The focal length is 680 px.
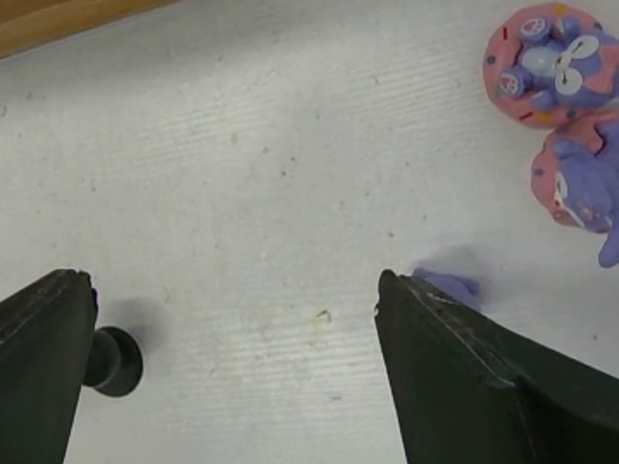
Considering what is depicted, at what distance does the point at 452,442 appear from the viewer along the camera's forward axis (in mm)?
104

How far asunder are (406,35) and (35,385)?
320 millimetres

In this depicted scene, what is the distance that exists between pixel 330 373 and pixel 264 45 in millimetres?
198

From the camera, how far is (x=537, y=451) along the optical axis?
0.08m

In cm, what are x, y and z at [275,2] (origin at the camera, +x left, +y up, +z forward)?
(2.0, 13.8, 39.7)

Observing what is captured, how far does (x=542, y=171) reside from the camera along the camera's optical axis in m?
0.35

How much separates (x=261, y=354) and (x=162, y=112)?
0.16 m

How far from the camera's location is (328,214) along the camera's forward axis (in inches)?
15.83

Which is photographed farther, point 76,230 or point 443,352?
point 76,230

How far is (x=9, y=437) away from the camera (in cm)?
9.6

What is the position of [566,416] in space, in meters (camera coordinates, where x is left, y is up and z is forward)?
(-0.025, -0.018, 0.071)

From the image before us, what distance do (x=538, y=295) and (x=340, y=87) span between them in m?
0.16

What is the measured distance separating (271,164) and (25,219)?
0.19 meters

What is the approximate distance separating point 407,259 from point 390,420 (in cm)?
9.3

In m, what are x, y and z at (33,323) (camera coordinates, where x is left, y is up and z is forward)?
(0.044, -0.015, 0.105)

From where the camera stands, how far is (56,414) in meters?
0.12

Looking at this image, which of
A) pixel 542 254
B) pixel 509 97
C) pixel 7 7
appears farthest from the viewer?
pixel 7 7

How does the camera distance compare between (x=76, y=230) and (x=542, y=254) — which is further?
(x=76, y=230)

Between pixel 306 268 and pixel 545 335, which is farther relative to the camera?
pixel 306 268

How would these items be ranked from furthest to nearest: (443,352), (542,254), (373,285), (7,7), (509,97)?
1. (7,7)
2. (373,285)
3. (542,254)
4. (509,97)
5. (443,352)

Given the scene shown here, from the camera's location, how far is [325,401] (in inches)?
16.31

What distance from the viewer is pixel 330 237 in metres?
0.40

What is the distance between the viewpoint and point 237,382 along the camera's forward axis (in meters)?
0.43
